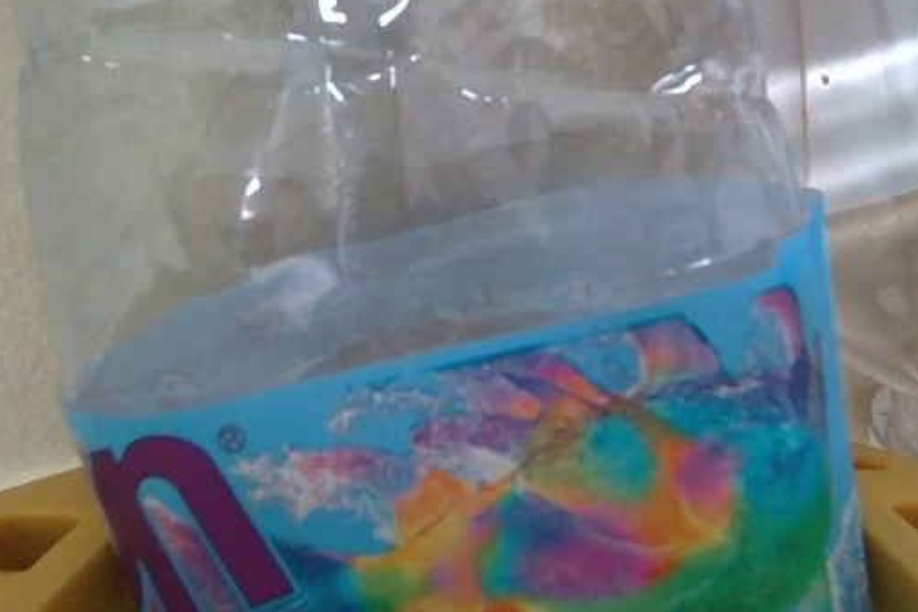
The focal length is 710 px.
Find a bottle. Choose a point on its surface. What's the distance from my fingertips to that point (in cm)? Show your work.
Where the fingertips would meet: at (480, 462), depth ≈ 9.4 cm
Bottle: at (515, 169), depth ≈ 10.2 cm
Forward = object depth - fingertip depth = 10.2 - 9.4 = 0.8 cm
Right of the fingertips ≈ 0.5 cm
Down from the fingertips ≈ -3.9 cm
Total distance = √(forward² + right² + down²) = √(0.8² + 0.5² + (-3.9)²) = 4.0 cm
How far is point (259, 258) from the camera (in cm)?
10.0
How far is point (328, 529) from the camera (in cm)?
5.3
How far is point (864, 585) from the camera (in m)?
0.062
